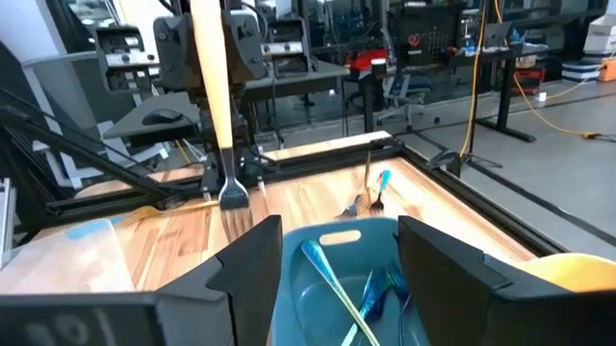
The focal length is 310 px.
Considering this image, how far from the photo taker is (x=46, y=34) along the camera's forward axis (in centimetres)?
261.9

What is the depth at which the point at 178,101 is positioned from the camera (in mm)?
1179

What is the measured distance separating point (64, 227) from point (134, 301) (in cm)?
68.5

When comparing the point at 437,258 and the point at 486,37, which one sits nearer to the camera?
the point at 437,258

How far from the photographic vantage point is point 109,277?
425 mm

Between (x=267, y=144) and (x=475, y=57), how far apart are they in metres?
1.985

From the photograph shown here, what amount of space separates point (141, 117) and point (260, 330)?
3.722 ft

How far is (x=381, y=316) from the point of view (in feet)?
1.052

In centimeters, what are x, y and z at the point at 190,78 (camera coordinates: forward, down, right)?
(26.1, -7.9, -10.4)

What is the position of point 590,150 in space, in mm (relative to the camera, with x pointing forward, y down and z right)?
(2440, -171, 2177)

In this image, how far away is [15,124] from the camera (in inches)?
19.46

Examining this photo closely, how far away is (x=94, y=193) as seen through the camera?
663 mm

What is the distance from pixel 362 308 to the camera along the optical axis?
321 mm

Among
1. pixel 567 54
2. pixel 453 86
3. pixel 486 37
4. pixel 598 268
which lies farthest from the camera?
pixel 567 54

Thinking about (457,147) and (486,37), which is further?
(457,147)

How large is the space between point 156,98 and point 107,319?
146.1 cm

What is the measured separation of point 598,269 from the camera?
0.849 ft
